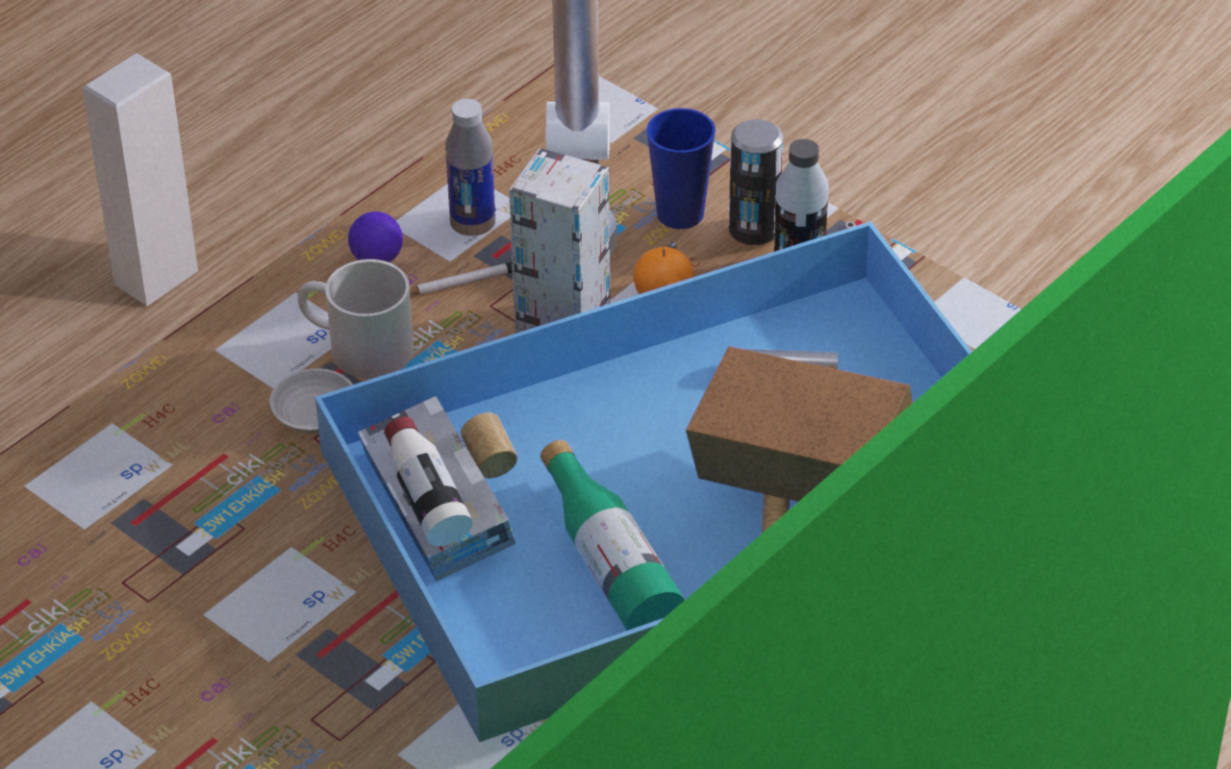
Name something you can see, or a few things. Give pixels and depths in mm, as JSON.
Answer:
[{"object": "bottle", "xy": [611, 543], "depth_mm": 2895}, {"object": "mug", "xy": [365, 317], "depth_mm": 3083}]

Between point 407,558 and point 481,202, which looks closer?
point 407,558

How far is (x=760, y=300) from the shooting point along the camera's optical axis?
3.190 metres

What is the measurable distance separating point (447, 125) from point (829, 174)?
59.7cm

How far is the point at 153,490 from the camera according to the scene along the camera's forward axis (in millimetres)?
3033

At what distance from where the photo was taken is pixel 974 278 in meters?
4.610

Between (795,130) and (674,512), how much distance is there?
6.350 feet

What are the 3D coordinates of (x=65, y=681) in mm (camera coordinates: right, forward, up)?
(-499, 2863, -270)

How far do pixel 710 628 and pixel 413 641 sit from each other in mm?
671

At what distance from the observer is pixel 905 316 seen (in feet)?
10.399

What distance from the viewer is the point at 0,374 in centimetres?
448.3

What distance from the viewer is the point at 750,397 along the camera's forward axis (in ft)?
9.690

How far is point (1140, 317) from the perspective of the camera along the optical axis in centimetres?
263.0

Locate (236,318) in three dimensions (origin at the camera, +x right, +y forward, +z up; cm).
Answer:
(-38.6, 320.5, 6.7)

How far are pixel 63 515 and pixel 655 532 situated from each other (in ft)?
1.856

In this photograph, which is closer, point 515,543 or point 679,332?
point 515,543

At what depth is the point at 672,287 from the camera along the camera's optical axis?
3.123 metres

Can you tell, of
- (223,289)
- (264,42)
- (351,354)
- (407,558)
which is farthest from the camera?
(264,42)
